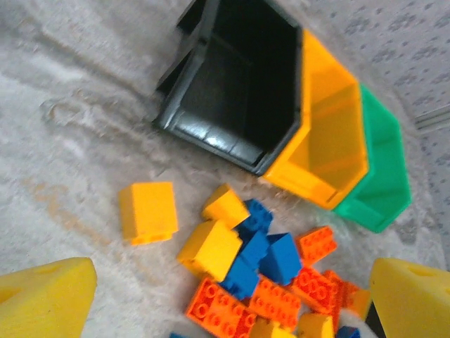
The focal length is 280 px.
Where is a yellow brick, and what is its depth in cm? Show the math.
Position in the image: (209, 250)
Edges: (195, 275), (226, 227)
Span in the image = √((226 − 195)² + (275 − 227)²) = 57 px
Physical span ≈ 4.9 cm
Depth = focal length × physical span ÷ span in the image = 280 × 4.9 ÷ 57 = 24.1 cm
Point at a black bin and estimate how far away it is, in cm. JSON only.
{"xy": [230, 88], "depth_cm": 32.7}
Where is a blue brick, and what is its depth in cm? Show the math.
Position in the image: (282, 264)
Edges: (276, 282), (289, 234)
Span in the image = √((289 − 276)² + (282 − 234)²) = 50 px
Physical span ≈ 4.8 cm
Depth = focal length × physical span ÷ span in the image = 280 × 4.8 ÷ 50 = 26.9 cm
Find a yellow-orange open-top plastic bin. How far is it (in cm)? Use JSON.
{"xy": [322, 163], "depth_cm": 36.7}
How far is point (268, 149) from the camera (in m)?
0.270
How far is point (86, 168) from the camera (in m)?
0.207
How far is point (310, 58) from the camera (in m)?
0.345
